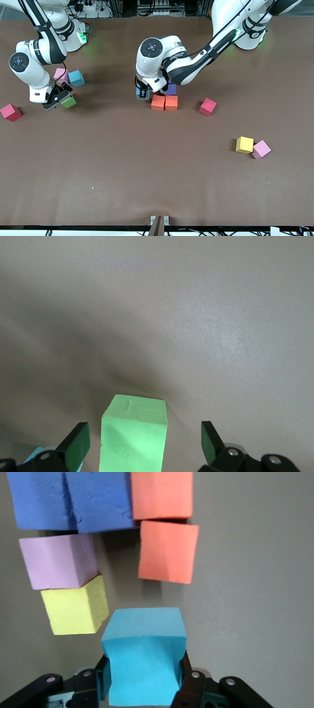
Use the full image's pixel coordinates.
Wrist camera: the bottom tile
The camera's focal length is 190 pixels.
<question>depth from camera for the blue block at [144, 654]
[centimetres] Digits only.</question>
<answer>13.2</answer>
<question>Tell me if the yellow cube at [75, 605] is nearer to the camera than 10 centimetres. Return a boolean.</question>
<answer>false</answer>
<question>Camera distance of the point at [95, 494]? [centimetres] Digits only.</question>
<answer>18.9</answer>
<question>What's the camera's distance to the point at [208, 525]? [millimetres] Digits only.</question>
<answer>243</answer>
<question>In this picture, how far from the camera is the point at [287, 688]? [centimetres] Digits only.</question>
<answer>31.4</answer>
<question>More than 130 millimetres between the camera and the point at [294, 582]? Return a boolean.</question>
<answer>true</answer>
